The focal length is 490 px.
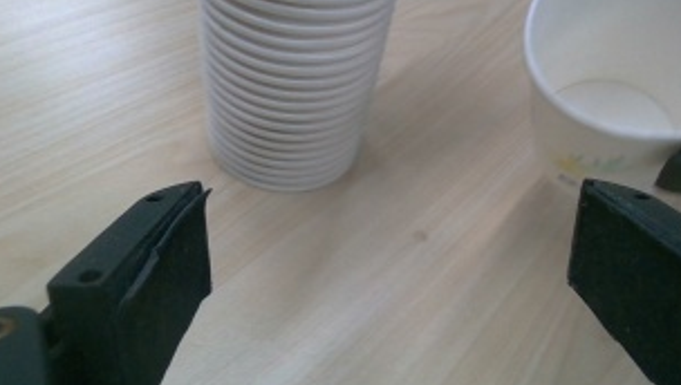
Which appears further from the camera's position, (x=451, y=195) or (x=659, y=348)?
(x=451, y=195)

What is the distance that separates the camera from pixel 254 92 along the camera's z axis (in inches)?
6.97

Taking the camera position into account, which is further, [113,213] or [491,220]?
[491,220]

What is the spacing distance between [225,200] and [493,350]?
0.409 ft

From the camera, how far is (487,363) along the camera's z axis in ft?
0.60

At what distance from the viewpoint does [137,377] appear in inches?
2.76

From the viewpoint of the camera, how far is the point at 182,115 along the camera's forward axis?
237mm

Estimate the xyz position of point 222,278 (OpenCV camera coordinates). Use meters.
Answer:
(-0.045, 0.033, 0.188)

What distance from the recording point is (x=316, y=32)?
0.510ft

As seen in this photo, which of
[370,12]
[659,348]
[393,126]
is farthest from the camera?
[393,126]

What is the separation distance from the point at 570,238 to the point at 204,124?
0.18m

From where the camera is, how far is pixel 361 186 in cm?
22.7

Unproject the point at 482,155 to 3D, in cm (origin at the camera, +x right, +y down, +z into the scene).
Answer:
(7.4, -1.9, 25.3)

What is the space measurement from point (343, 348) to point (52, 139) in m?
0.16

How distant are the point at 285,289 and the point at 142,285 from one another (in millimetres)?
121

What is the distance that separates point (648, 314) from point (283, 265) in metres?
0.14

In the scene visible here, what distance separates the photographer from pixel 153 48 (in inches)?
10.43

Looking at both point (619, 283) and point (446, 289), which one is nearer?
point (619, 283)

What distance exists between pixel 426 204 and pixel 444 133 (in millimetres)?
52

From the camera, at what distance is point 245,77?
173 mm

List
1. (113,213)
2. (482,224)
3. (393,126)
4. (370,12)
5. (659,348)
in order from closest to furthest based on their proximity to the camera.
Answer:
(659,348)
(370,12)
(113,213)
(482,224)
(393,126)

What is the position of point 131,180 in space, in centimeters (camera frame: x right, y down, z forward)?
(-9.0, -0.5, 20.9)

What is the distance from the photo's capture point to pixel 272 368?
0.559ft
